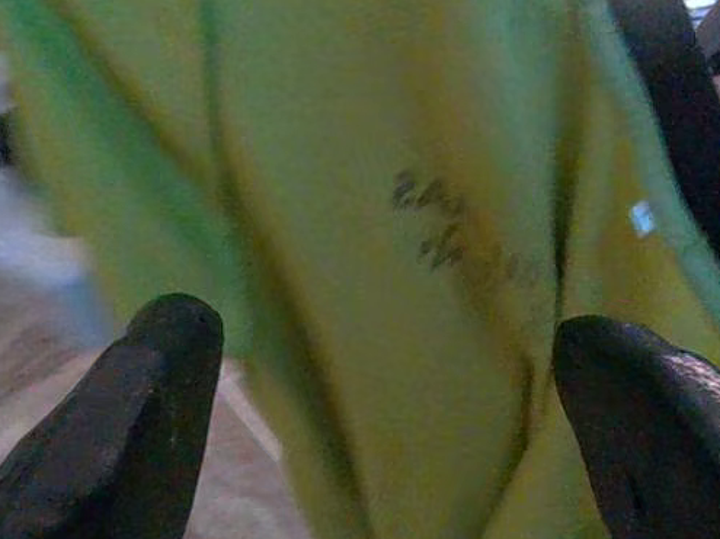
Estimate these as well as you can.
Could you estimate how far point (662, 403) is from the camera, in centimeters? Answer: Around 7.1 cm.
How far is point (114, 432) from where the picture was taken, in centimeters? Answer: That's 6.0 cm.
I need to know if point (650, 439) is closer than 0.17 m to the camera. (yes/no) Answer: yes
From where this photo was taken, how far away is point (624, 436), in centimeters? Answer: Roughly 7.9 cm from the viewpoint.
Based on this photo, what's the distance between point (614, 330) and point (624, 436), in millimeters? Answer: The distance is about 16 mm.
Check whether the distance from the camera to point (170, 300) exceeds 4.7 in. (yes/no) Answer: no
